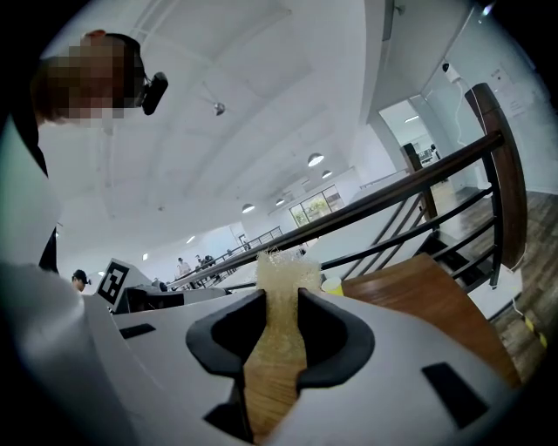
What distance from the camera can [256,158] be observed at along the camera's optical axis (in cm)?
402.9

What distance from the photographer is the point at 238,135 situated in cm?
296.4

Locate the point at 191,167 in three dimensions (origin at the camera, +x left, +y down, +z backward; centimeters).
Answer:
(249.9, -158.3, -307.0)

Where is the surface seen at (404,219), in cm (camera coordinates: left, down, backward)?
(-182.8, -7.2, -155.4)

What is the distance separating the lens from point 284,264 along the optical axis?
113 millimetres

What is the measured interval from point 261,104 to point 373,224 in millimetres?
3396

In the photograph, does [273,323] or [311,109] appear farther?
[311,109]

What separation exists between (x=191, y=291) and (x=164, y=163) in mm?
3903

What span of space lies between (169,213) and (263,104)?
4.273 metres

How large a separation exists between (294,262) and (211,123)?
3.522 meters

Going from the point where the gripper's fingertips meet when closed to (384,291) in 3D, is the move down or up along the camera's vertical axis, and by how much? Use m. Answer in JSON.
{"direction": "down", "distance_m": 0.170}

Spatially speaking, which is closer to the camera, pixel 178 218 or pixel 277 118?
pixel 277 118

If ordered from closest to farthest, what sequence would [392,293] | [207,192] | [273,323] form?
[273,323] < [392,293] < [207,192]

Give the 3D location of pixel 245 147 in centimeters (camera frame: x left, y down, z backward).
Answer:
(105.5, -224.8, -344.9)

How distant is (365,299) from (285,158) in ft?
16.420

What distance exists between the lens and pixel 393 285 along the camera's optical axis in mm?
345

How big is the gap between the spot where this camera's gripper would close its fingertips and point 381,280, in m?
0.508

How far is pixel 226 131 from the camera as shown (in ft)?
8.870

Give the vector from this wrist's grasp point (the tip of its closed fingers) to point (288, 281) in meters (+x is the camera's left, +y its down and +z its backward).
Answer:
(-0.012, -0.004, -0.001)

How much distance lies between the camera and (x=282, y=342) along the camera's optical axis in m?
0.094

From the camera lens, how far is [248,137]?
10.398ft

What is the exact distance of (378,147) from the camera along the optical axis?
7.888ft

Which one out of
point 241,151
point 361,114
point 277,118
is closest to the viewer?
point 361,114

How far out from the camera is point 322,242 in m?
2.199

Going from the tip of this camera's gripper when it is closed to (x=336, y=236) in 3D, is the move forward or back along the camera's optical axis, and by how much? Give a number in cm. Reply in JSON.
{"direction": "forward", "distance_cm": 197.2}

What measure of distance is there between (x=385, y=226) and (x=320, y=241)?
1.078 meters

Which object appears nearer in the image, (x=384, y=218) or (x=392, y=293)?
(x=392, y=293)
